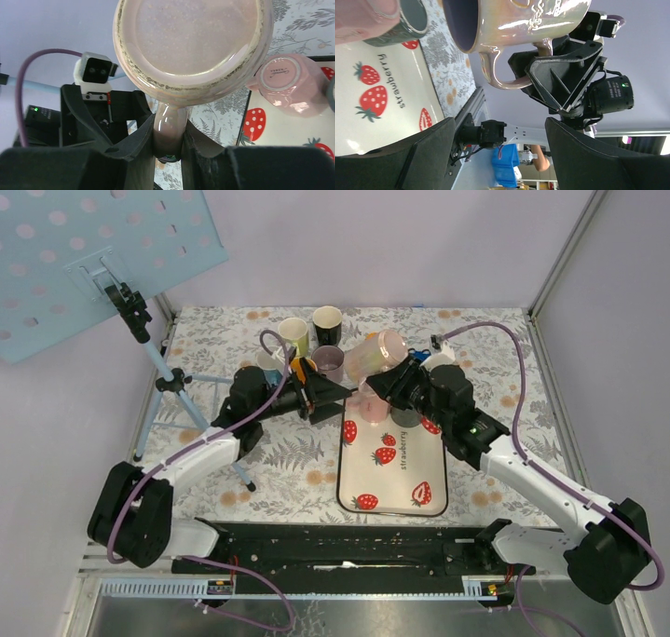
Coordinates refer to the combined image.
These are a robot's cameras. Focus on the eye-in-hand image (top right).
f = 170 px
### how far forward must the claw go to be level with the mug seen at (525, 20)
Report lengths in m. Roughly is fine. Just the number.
0.04

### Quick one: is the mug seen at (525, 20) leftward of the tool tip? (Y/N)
N

